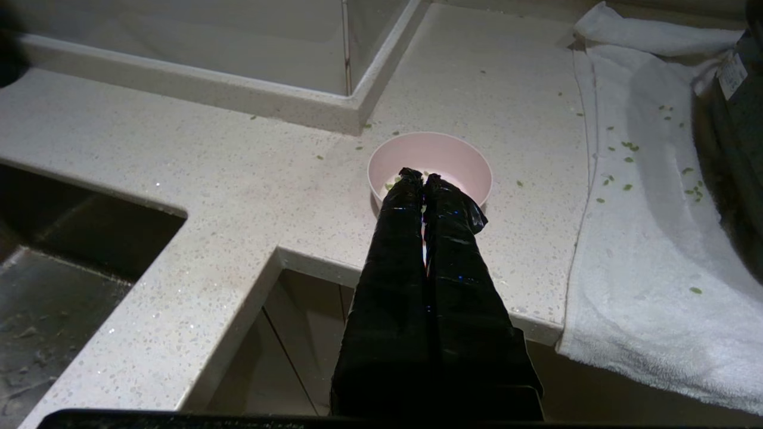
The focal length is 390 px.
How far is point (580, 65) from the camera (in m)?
0.588
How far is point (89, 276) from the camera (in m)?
0.572
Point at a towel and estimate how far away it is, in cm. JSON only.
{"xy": [663, 322], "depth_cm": 32.7}
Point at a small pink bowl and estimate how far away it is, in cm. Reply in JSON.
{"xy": [433, 152], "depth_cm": 41.9}
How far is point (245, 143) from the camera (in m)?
0.454
